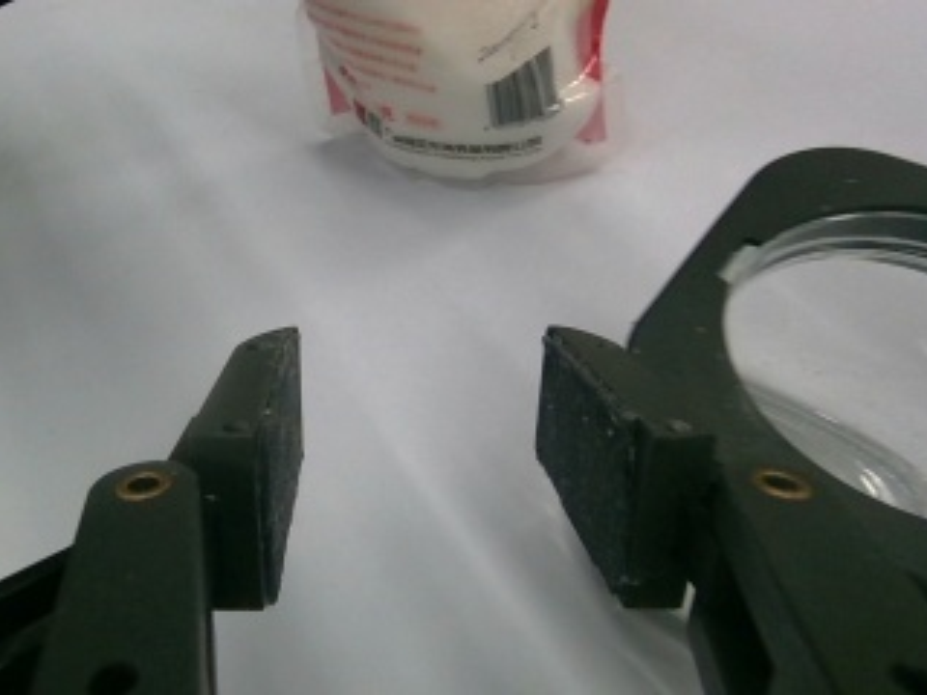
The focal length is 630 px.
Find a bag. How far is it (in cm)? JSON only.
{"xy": [456, 79], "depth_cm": 18.7}
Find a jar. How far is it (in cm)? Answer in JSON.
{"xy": [858, 348], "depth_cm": 17.9}
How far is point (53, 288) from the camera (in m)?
0.26
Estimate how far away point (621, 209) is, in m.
0.22
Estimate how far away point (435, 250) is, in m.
0.23
